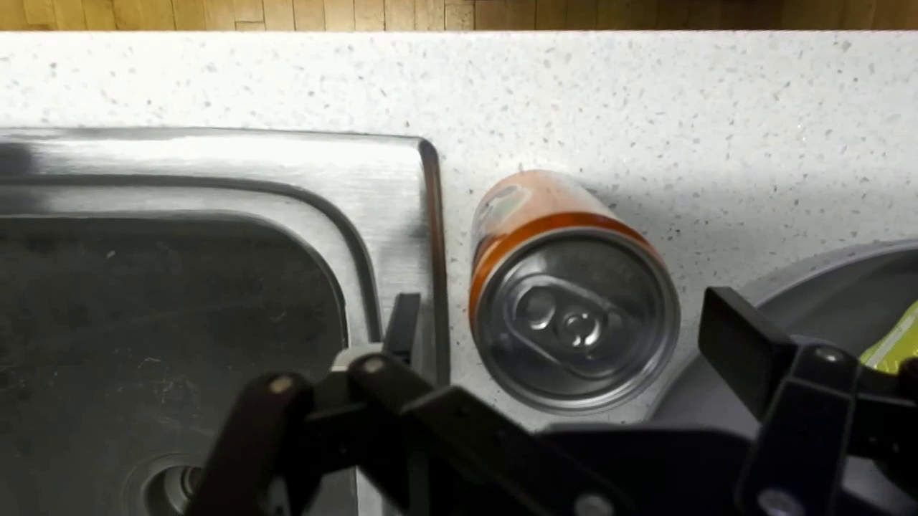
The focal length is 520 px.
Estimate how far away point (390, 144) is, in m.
0.225
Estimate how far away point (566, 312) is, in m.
0.139
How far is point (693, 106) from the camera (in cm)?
22.1
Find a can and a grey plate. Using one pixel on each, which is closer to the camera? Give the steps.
Can: at (571, 292), depth ≈ 13.8 cm
Grey plate: at (836, 298), depth ≈ 23.8 cm
Compare the depths: 13.8 < 23.8
Closer to the camera: can
